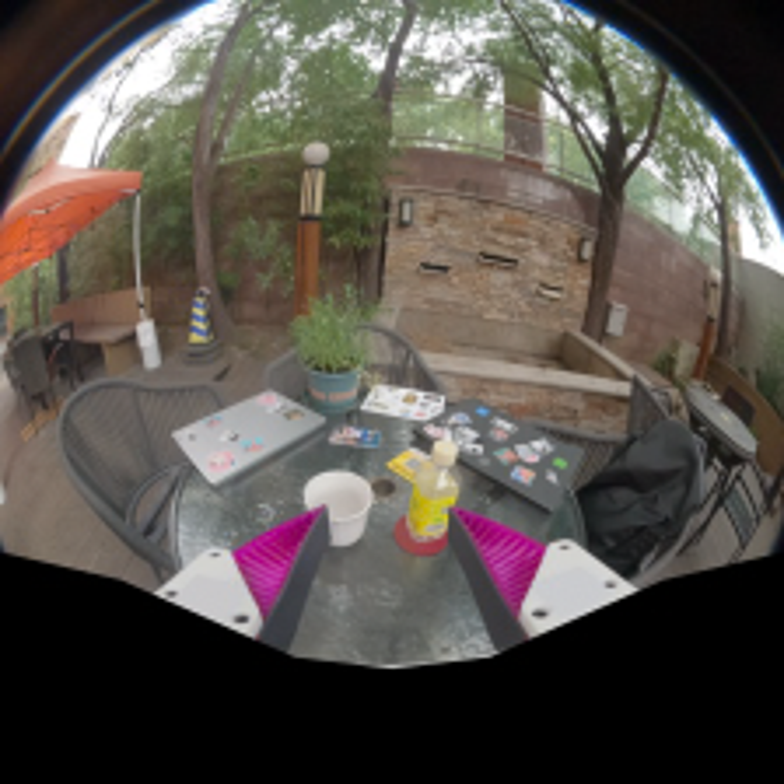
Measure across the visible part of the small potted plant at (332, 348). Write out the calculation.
True span ~ 16.9 cm
Endpoints: (296, 344), (365, 353)
Span in the image = sqrt((365 - 296)**2 + (353 - 344)**2) = 70 px
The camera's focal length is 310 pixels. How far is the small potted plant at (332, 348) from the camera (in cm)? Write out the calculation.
Depth = focal length * true span / span in the image = 310 * 16.9 / 70 = 74.8 cm
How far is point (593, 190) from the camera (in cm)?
278.8
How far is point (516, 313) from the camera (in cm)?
359.3
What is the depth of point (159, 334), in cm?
356.6
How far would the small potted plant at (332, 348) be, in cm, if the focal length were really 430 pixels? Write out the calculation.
Depth = focal length * true span / span in the image = 430 * 16.9 / 70 = 103.8 cm
